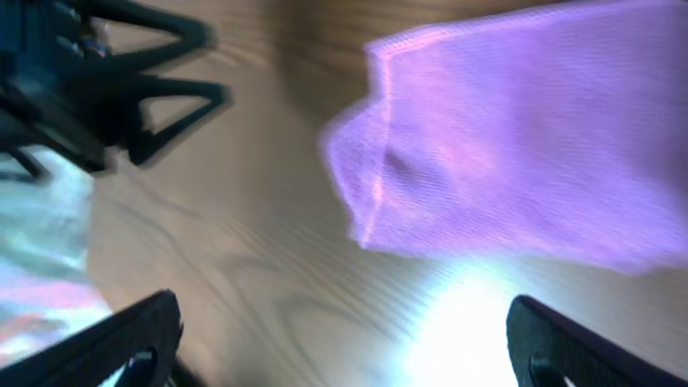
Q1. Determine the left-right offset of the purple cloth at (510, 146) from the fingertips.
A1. Right 0.096 metres.

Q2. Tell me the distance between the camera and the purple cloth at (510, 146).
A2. 0.199 metres.

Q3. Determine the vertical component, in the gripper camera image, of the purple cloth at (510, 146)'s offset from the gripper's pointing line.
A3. Up 0.012 metres.

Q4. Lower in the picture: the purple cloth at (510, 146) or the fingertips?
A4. The fingertips.

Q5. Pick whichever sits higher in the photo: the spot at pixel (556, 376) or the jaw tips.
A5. The jaw tips.

